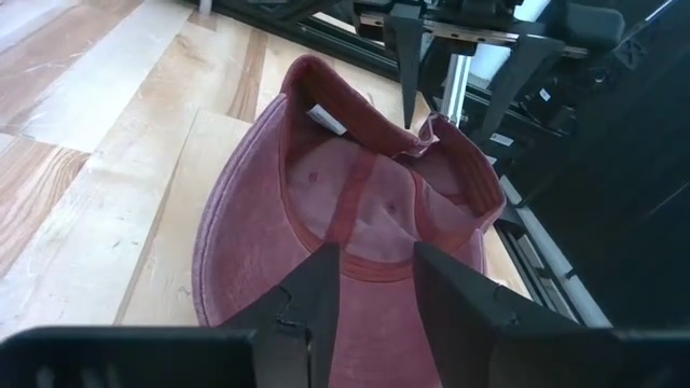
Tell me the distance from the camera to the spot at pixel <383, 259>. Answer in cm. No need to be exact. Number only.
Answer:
23
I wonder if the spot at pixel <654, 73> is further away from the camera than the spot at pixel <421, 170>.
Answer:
Yes.
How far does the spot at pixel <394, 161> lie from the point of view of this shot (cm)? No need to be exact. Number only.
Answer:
29
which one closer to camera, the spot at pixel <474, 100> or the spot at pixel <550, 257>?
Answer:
spot at pixel <474, 100>
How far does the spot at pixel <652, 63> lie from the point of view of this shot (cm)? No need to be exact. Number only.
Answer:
168
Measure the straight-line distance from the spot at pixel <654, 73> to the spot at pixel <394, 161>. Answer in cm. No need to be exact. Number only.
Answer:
207
